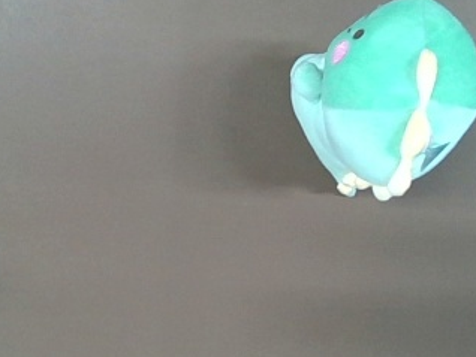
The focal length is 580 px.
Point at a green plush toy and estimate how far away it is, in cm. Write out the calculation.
Position in the image: (386, 102)
Endpoints: (350, 27), (437, 163)
Size in pixels = sqrt((437 - 350)**2 + (163 - 27)**2) = 161 px
Actual size ~ 10.7 cm
Depth = focal length * actual size / size in pixels = 580 * 10.7 / 161 = 38.5 cm
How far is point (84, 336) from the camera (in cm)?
59.7
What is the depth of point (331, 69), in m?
0.39
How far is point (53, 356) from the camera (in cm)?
60.2
